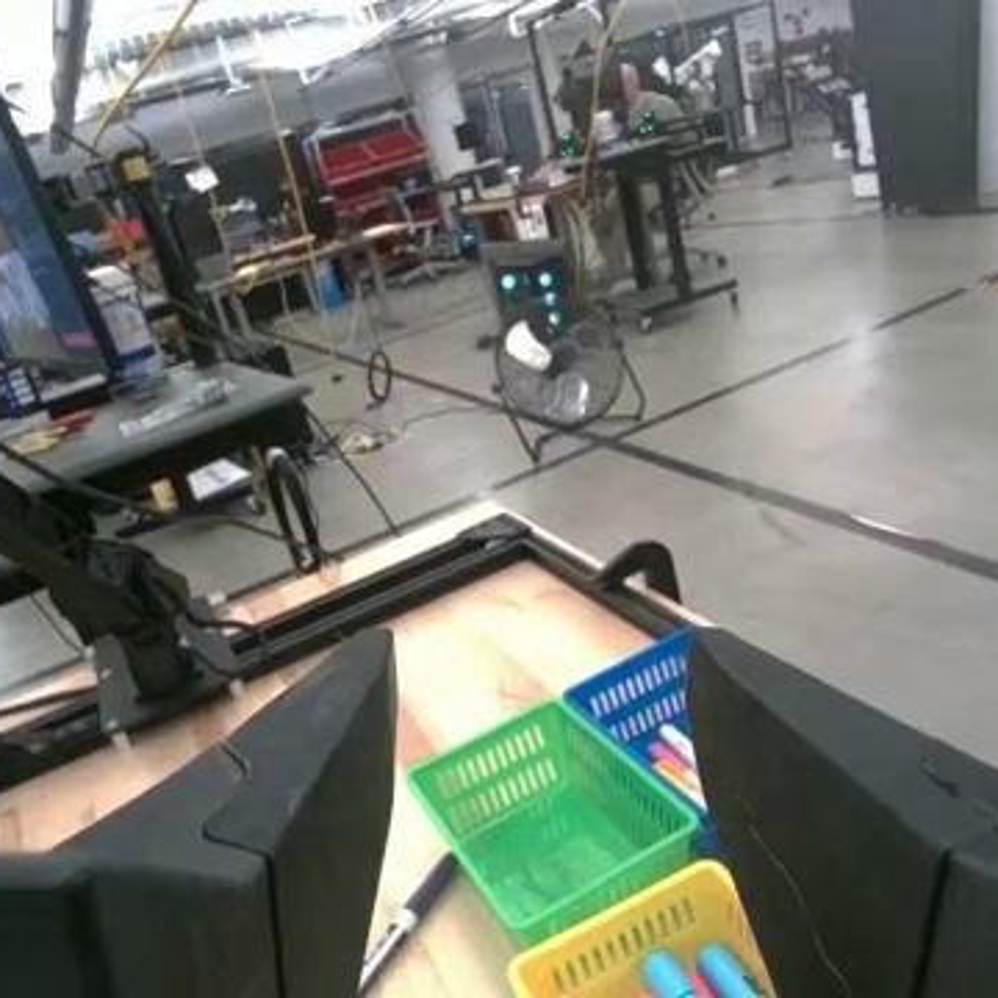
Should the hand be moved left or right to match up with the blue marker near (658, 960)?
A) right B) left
A) right
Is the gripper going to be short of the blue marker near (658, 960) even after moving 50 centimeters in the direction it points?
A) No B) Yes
A) No
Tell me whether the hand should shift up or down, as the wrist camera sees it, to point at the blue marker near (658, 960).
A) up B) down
B) down
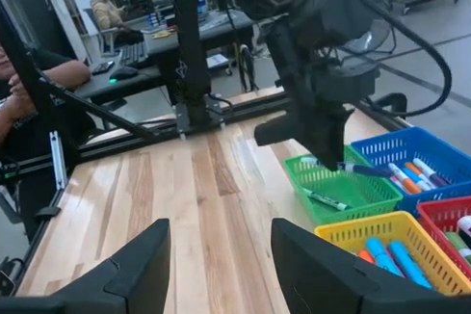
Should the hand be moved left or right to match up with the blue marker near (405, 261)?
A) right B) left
A) right
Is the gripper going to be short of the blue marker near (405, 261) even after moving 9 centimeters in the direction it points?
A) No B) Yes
B) Yes
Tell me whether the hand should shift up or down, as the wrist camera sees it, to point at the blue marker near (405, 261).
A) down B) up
A) down
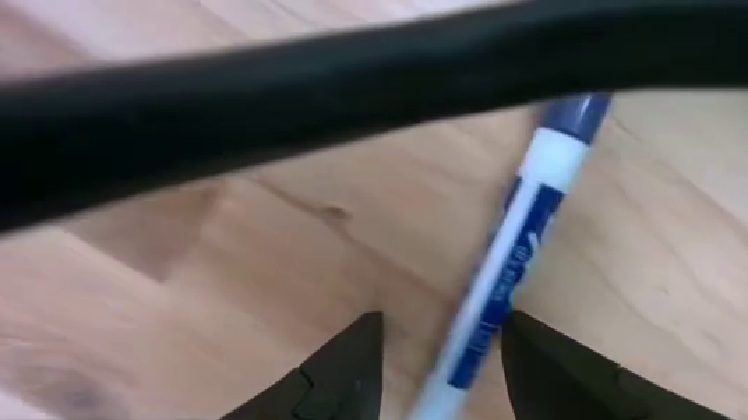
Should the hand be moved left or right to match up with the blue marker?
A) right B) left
A) right
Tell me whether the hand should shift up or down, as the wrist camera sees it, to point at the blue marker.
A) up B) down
A) up
